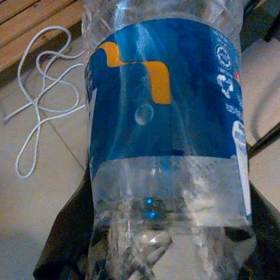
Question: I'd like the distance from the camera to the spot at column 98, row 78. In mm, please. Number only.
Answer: 66

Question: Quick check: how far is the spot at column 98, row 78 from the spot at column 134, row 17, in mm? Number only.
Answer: 19

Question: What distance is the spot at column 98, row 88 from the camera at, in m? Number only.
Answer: 0.065

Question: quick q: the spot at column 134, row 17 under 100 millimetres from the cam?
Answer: yes

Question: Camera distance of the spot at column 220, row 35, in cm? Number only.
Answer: 6.6

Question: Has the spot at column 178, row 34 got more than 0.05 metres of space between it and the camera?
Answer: yes

